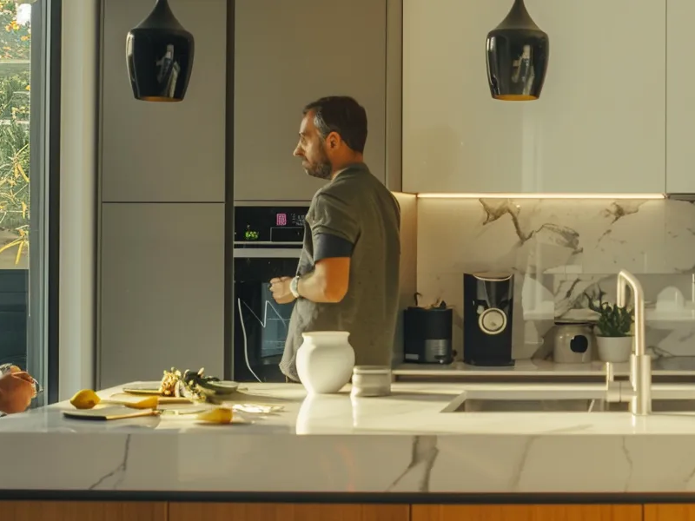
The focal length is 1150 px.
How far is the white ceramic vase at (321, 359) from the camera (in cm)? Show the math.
Edges: (325, 331), (325, 394)
True size ≈ 13.1 cm
Size in pixels = 394 - 331 = 63 px
Depth = focal length × true size / size in pixels = 1150 × 13.1 / 63 = 239.1 cm
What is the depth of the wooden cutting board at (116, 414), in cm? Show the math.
Edges: (63, 416), (157, 410)
True size ≈ 17.2 cm
Size in pixels = √((157 - 63)² + (416 - 410)²) = 94 px
Depth = focal length × true size / size in pixels = 1150 × 17.2 / 94 = 210.4 cm
